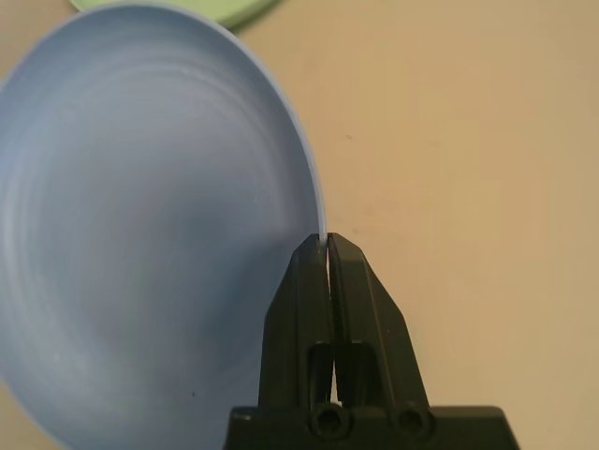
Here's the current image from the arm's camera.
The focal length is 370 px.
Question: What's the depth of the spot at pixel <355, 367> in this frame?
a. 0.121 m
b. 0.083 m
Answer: b. 0.083 m

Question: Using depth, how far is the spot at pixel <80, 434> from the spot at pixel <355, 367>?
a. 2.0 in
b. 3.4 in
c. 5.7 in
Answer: c. 5.7 in

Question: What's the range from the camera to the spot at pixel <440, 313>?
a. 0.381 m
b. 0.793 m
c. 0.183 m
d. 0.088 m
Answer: c. 0.183 m

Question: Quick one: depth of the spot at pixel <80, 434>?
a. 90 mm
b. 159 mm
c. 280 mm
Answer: b. 159 mm

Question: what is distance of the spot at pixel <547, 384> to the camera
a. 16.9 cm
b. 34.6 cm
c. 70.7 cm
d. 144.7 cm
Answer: a. 16.9 cm

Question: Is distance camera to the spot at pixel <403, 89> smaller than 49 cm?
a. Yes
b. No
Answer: a. Yes

